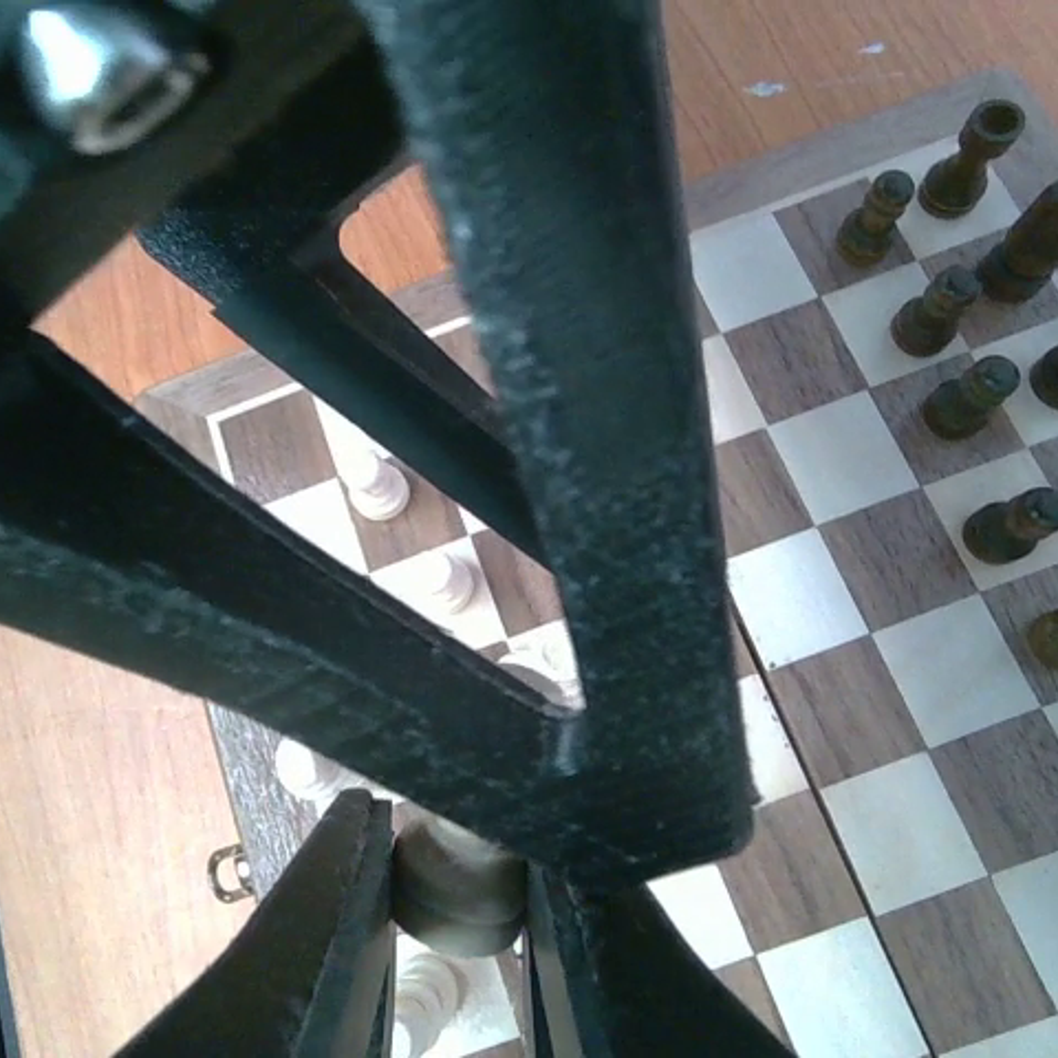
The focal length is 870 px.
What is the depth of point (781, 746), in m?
0.215
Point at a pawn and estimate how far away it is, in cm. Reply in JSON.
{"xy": [962, 406], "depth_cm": 21.8}
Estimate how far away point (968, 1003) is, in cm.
19.5
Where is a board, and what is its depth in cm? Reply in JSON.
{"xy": [937, 893], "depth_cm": 20.2}
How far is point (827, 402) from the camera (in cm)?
23.7
